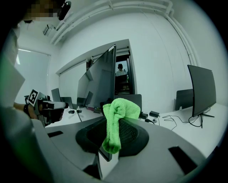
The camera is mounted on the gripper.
### Please compare the spot at 111,138 and the spot at 94,76 and say which is nearer to the camera. Format: JSON
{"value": "spot at 111,138"}

### The spot at 127,63 and the green cloth at pixel 120,110: distance in metres? Format: JSON
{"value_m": 1.006}

### How far is the green cloth at pixel 120,110 from where the picture was taken in metres? Format: JSON
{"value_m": 0.083}

### What's the as-the-crow-flies distance from the spot at 111,138 to the spot at 145,43 in metres? Format: JSON
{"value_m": 0.957}

### the depth at the spot at 157,82 in metres? Format: JSON
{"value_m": 0.536}

